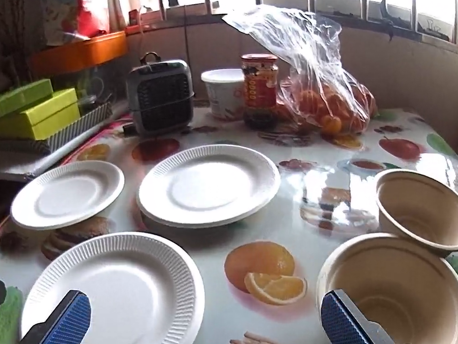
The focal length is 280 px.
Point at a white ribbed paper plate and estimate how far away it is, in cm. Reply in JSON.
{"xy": [142, 285], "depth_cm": 24.7}
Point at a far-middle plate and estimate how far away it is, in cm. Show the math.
Position in the image: (210, 184)
Opposite edges: (137, 200), (278, 172)
Size in the image = √((278 - 137)² + (200 - 172)²) = 144 px
True size ≈ 17.4 cm
Distance from the camera = focal length · true size / size in the image = 280 · 17.4 / 144 = 33.8 cm
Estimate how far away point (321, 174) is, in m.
0.36
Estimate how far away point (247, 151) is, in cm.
38.4
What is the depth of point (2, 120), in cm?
56.0
